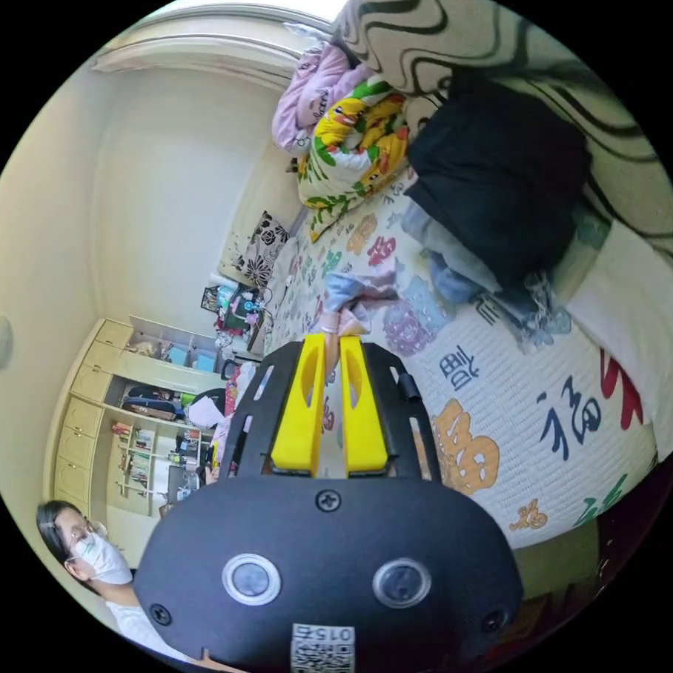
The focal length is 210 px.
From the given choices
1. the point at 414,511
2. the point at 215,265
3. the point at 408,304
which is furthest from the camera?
the point at 215,265

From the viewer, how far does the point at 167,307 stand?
2021mm

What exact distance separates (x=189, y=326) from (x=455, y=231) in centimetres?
290.0

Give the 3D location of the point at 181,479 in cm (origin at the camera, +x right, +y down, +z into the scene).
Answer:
(-179.1, 164.4, 165.0)

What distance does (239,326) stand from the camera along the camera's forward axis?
6.682 feet

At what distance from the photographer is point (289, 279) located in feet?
4.37

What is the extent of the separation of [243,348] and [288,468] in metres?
2.29

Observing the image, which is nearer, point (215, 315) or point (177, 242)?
point (177, 242)

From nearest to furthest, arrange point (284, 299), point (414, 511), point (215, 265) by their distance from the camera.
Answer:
point (414, 511), point (284, 299), point (215, 265)

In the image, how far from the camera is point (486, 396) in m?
0.25

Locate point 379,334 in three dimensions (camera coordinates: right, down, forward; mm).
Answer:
(102, -5, 484)

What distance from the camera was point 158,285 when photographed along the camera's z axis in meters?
1.81

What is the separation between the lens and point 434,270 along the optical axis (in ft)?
1.15

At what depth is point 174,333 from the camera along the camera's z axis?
2.30m

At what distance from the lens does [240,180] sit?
4.466 ft

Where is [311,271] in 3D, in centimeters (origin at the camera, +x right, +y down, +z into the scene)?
(-12.5, -32.7, 101.8)

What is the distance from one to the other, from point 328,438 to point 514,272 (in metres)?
0.56

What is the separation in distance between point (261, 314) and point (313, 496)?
1.94m

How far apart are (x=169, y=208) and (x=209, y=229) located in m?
0.47

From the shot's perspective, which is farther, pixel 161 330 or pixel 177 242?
pixel 161 330

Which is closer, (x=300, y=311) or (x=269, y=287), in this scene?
(x=300, y=311)

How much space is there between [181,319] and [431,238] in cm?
280.6

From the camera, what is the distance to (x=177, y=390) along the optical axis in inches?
79.60
